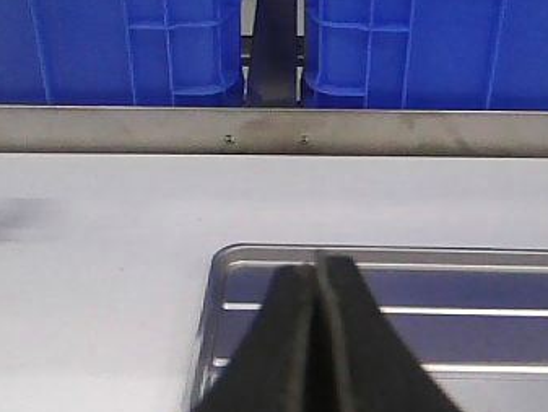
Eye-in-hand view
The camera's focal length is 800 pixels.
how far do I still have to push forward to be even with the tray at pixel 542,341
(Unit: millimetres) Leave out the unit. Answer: 247
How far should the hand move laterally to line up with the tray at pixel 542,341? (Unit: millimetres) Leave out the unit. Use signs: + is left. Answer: -119
